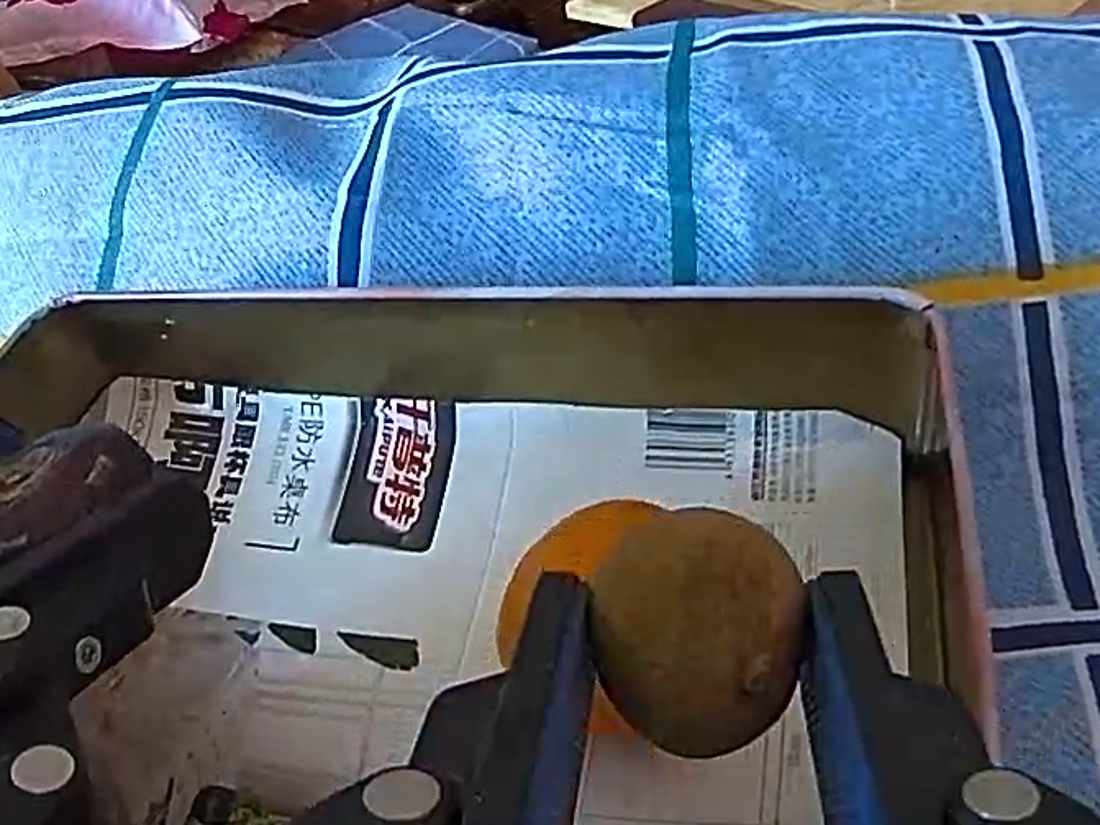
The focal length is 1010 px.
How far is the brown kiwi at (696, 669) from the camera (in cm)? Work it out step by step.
Physical size ≈ 2.9 cm
Edge pixels: (696, 509), (696, 758)
Size in the image = 758 - 509 = 249 px
Depth = focal length * physical size / size in the image = 1010 * 2.9 / 249 = 11.8 cm
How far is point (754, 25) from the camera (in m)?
0.26
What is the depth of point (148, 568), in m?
0.13
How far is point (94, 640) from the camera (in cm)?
10.6
